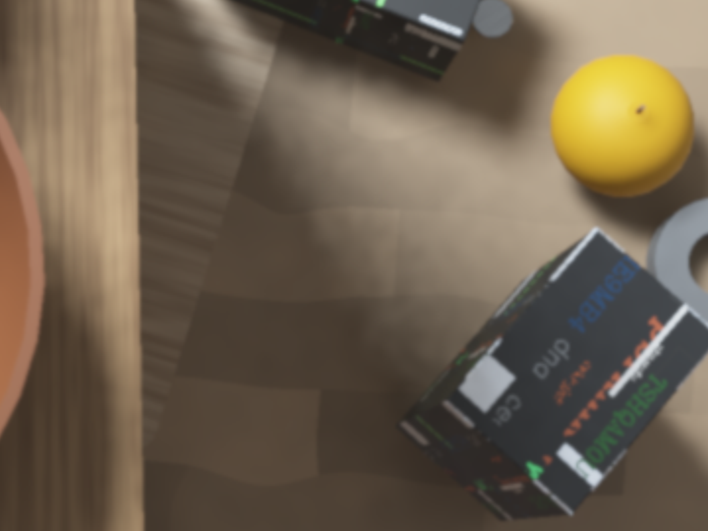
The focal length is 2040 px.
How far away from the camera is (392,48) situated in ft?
3.231

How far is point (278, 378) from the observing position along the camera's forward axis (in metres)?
0.985

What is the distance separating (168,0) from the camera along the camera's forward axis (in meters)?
1.005

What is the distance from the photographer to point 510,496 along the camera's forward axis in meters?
0.902

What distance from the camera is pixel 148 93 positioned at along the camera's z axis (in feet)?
3.273

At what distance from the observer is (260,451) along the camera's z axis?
0.980 m
